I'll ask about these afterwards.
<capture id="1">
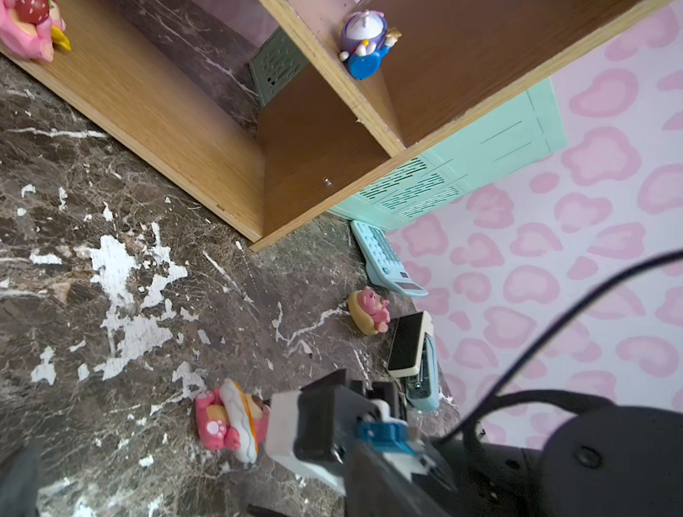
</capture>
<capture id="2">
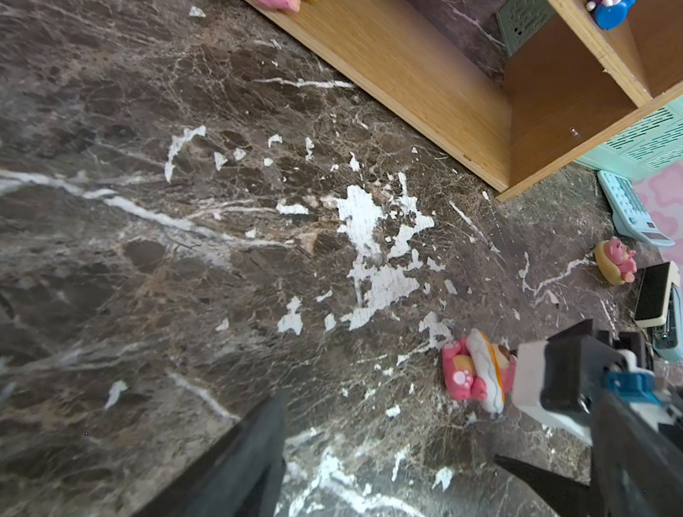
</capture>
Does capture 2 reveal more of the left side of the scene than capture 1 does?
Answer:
yes
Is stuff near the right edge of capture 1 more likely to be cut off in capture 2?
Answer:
yes
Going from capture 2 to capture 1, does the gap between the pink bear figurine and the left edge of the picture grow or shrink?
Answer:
shrink
